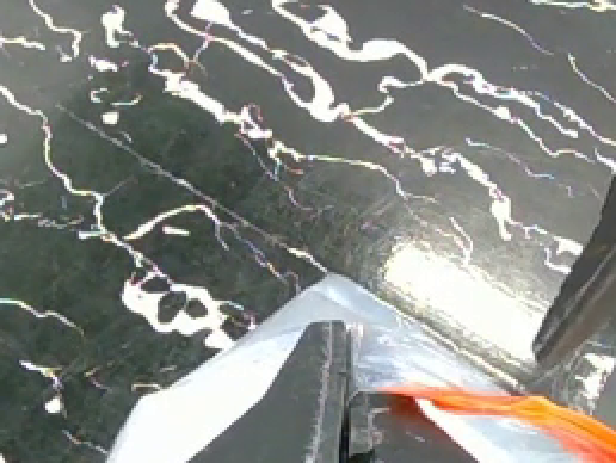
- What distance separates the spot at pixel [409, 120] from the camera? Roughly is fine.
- 18 in
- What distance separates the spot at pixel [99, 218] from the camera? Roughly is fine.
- 16 in
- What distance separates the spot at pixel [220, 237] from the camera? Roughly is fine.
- 16 in
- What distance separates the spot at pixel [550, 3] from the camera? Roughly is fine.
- 20 in
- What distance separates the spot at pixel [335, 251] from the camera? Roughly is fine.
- 17 in
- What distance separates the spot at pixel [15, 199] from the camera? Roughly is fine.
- 16 in
